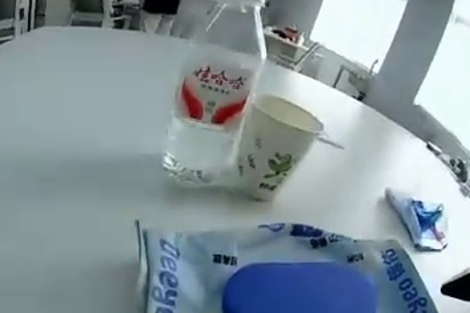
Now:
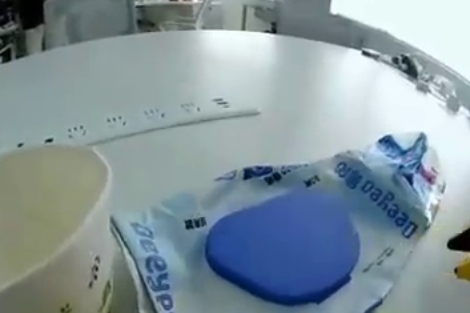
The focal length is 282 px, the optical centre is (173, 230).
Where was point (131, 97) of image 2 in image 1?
hidden
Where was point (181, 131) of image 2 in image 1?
hidden
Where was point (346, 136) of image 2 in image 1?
[392, 184]
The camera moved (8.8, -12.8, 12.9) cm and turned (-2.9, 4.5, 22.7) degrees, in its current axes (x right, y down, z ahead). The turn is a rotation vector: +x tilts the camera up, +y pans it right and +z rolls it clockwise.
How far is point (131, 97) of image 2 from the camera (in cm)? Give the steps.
Same point in image 1: hidden, so can't triangulate
Depth ≈ 31.8 cm
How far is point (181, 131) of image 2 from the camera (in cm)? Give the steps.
Same point in image 1: hidden, so can't triangulate
Depth ≈ 26.0 cm
